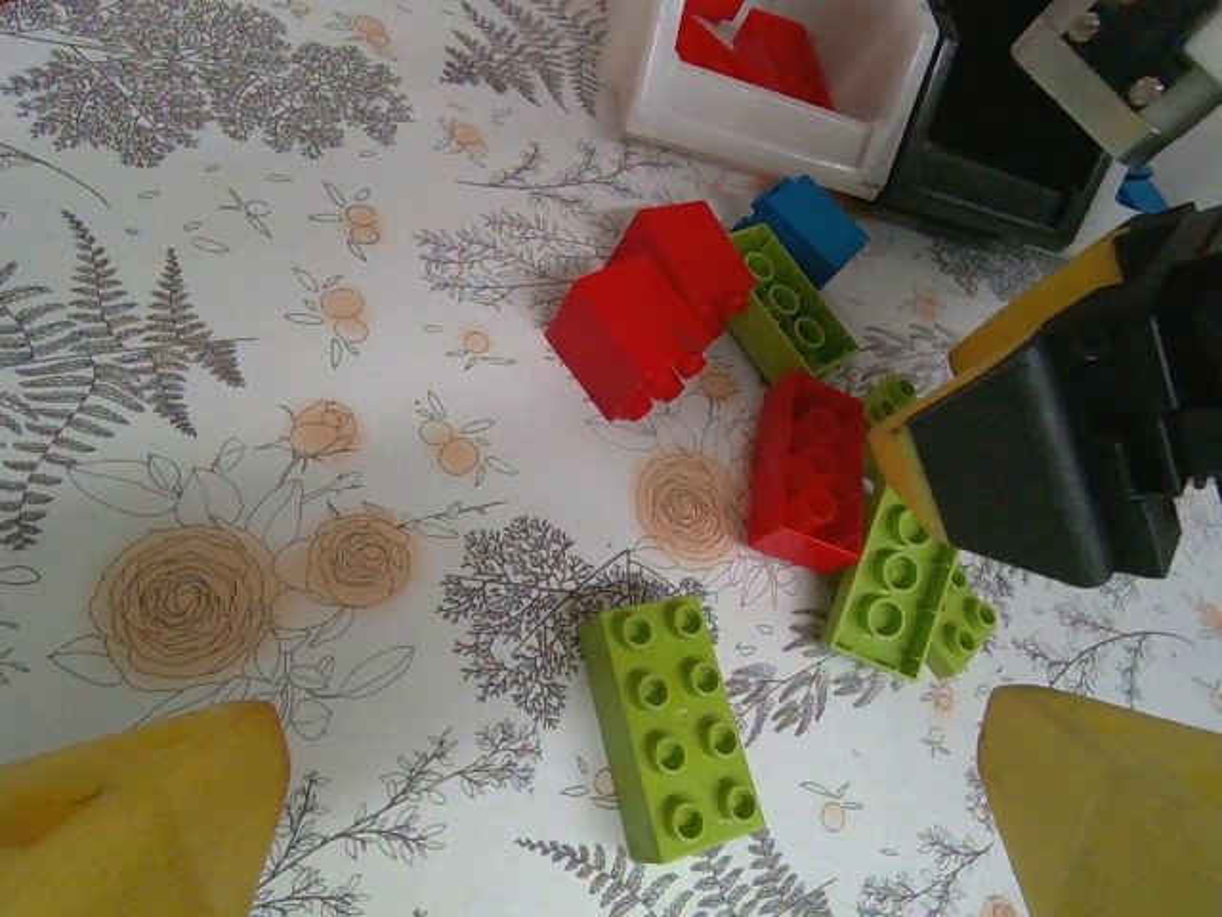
Operator: Is a finger opening of 60 millimetres too small for the red plastic lego brick at pixel column 808, row 501? Yes or no?
Robot: no
Operator: Relative to where the blue lego at pixel column 821, row 237 is in the frame, is the red plastic lego brick at pixel column 808, row 501 up or down?
Robot: down
Operator: I need the green brick at pixel column 888, row 597 at the lime green lego at pixel column 676, row 759. Do I move it left or right in the picture?
Robot: left
Operator: Can you tell me if the lime green lego at pixel column 676, row 759 is too wide for a gripper that opens to 64 millimetres? Yes or no?
Robot: no
Operator: the move from the floral table cover at pixel column 312, row 478 to the lime green lego at pixel column 676, row 759 in camera left/right, up/down, forward/back? No need to be exact.
Robot: right: 100 millimetres, down: 72 millimetres and back: 15 millimetres
Operator: left or right: which way should the blue lego at pixel column 821, row 237 move to be centred horizontally in the shot?
Robot: left
Operator: If the robot picked up the floral table cover at pixel column 312, row 478, would it need to carry it left or right to reach the red plastic lego brick at pixel column 808, row 501?
Robot: right
Operator: Suppose the lime green lego at pixel column 676, row 759 doesn't move. Would the blue lego at pixel column 821, row 237 have to travel farther from the camera or closer to the camera to reach it?
Robot: closer
